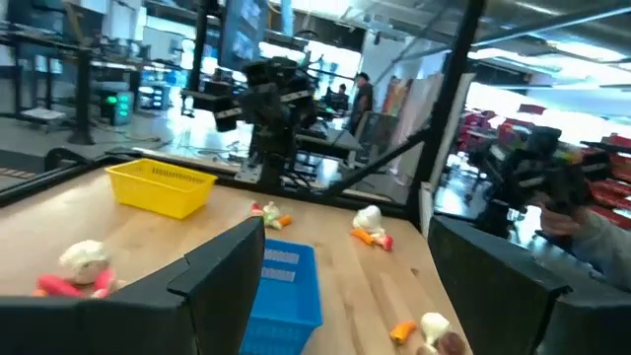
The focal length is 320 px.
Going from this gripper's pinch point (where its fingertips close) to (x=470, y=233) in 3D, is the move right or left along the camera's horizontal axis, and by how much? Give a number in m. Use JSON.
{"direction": "right", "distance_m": 0.033}

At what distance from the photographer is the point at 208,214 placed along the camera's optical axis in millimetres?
581

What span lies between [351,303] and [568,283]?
1.280 ft

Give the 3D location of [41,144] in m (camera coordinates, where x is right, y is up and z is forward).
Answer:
(-2.431, 0.321, 2.780)

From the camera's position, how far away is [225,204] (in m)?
0.644

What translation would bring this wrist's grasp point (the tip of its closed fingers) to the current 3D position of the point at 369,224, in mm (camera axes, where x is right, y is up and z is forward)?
(92, -68, 532)

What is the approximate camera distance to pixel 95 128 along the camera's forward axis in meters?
3.268

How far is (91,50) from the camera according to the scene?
10.281 ft

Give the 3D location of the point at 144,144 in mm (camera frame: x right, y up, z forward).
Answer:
(-1658, 348, 3032)

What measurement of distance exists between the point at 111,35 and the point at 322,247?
3.999m

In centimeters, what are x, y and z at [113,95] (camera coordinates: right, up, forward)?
(-218.0, 91.6, 337.9)

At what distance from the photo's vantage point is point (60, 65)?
3327 mm

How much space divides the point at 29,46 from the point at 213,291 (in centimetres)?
441.6

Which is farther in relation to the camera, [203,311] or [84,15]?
[84,15]

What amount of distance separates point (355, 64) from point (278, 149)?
3.397 meters

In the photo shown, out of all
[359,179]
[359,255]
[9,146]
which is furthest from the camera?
[9,146]

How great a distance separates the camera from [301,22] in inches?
151.46

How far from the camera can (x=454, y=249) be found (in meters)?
0.091

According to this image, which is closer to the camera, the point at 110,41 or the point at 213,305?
the point at 213,305

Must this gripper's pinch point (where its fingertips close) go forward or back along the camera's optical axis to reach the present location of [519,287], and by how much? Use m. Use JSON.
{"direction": "back", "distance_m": 0.043}

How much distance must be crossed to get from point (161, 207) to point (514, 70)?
4.533 m

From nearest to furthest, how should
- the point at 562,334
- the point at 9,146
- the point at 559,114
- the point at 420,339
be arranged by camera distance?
the point at 562,334, the point at 420,339, the point at 9,146, the point at 559,114

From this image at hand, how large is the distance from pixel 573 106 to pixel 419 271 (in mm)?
4180

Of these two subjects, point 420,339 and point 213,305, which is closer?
point 213,305

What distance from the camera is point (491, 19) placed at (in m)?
3.533

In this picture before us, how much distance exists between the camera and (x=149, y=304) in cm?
5.4

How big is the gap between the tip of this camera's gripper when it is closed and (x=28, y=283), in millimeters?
392
